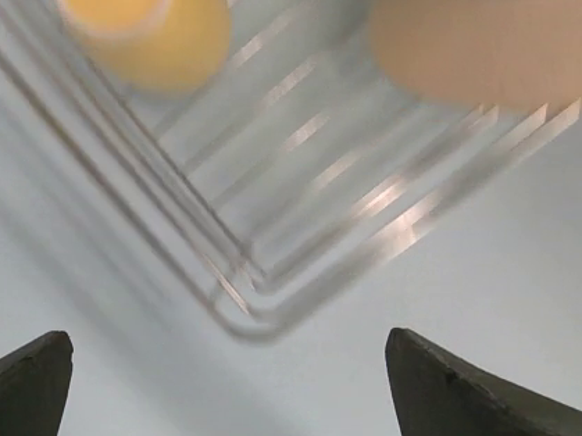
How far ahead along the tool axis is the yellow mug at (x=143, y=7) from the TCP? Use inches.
6.0 inches
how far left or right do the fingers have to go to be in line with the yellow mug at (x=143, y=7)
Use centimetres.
3.6 centimetres to the left
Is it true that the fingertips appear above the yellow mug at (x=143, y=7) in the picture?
no
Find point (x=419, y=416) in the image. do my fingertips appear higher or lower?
higher
